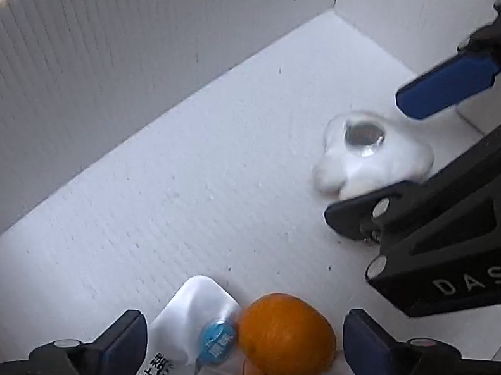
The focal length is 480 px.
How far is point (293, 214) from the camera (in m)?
0.219
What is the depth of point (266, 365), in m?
0.146
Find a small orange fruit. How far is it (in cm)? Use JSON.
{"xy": [287, 339], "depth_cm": 14.3}
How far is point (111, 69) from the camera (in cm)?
18.8
